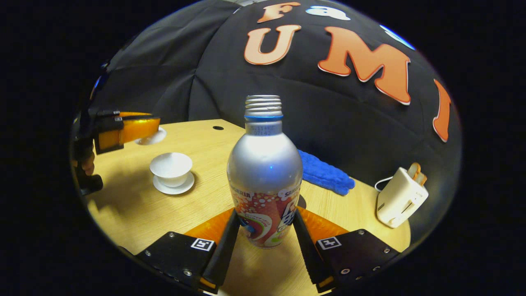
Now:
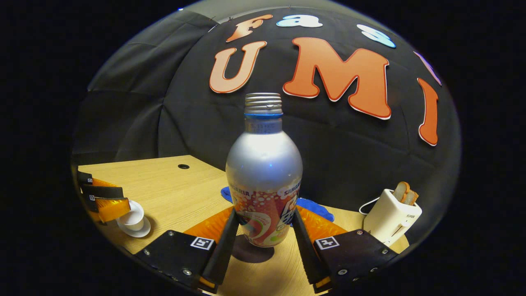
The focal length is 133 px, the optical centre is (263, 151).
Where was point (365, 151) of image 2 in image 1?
[385, 132]
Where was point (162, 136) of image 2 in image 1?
[196, 103]
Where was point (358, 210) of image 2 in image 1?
[374, 186]
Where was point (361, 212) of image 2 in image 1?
[376, 188]
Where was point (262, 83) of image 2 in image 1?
[299, 59]
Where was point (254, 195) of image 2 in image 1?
on the gripper
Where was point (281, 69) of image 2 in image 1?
[316, 49]
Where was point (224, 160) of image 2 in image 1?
hidden
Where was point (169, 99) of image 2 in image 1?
[201, 70]
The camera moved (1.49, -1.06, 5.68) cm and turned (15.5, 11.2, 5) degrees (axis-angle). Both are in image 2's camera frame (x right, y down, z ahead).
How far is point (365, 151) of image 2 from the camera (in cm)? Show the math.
Match in image 1: (385, 132)
Lens distortion: too large to triangulate
Depth by eye: about 32.5 cm
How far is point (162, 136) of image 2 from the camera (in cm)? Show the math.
Match in image 1: (196, 103)
Lens distortion: too large to triangulate
Depth by eye: about 59.1 cm
